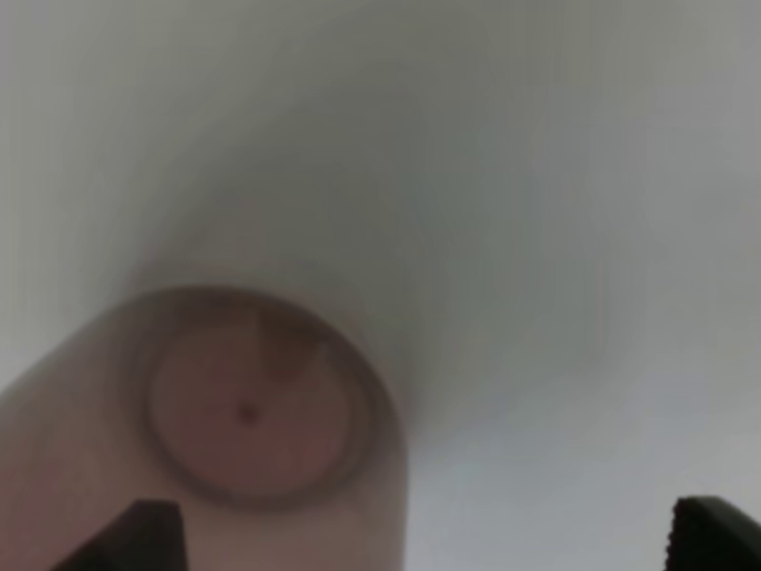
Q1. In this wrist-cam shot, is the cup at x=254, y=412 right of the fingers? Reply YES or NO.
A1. NO

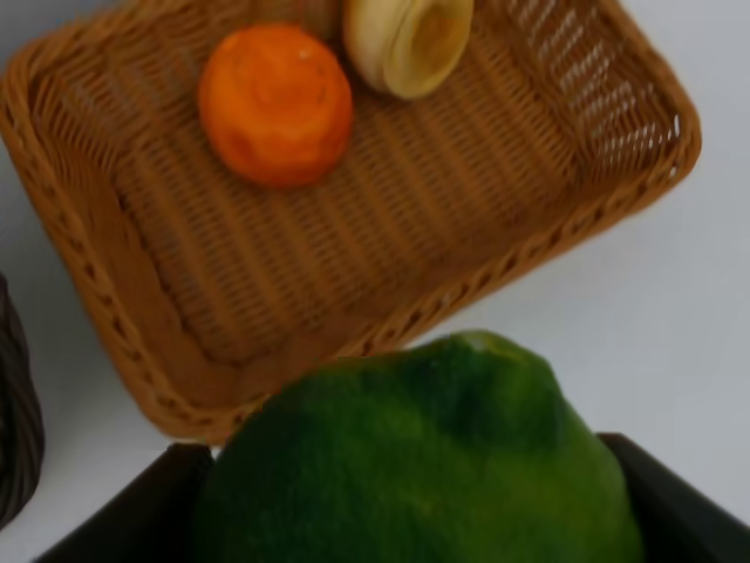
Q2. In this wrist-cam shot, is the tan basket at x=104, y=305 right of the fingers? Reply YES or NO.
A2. NO

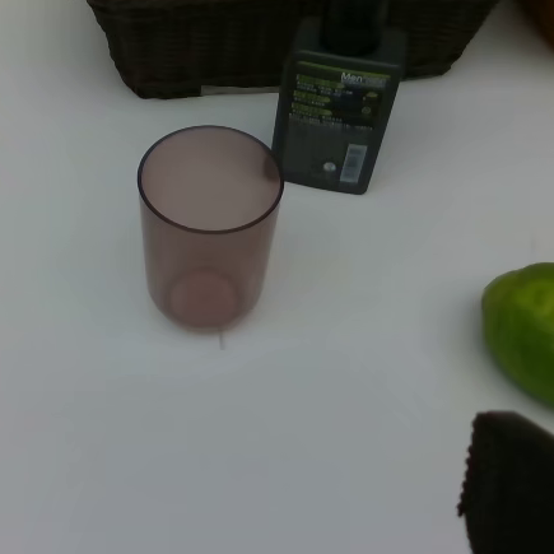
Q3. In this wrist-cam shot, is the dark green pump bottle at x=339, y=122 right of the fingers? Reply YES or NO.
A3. YES

